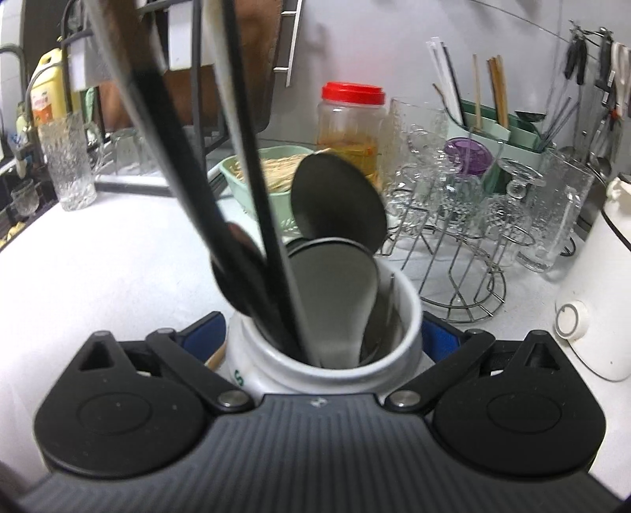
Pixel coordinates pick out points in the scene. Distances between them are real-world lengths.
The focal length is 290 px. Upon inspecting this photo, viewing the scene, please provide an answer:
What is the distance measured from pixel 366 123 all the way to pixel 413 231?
161 millimetres

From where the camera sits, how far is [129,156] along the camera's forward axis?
1.409ft

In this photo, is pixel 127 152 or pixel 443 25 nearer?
pixel 443 25

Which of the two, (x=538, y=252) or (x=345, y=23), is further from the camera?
(x=345, y=23)

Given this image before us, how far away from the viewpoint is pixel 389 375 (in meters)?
0.076

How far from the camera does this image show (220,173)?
43.3 cm

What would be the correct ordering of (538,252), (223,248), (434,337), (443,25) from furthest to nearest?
(443,25)
(538,252)
(434,337)
(223,248)

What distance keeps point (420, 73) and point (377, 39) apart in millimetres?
87

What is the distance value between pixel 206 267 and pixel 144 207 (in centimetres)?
18.3

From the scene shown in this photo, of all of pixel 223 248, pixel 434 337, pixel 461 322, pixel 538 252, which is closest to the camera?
pixel 223 248

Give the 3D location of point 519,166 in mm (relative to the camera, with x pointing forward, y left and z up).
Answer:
(252, -216, 83)

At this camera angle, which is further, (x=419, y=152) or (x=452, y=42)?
(x=452, y=42)

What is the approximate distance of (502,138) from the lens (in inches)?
12.56

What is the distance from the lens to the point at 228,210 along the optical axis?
37.8 cm

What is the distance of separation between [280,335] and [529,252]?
365 mm

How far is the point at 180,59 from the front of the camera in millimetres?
289

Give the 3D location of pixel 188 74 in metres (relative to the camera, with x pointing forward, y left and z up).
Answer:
(0.369, 0.204, 0.265)

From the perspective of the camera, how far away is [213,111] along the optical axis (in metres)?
0.395

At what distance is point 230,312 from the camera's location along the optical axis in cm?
24.3

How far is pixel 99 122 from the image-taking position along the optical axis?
1.323 ft

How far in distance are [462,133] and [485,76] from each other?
15.8 cm

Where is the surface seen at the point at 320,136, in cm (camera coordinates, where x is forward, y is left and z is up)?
(39.5, -0.3, 15.2)

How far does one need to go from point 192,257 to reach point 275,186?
123mm
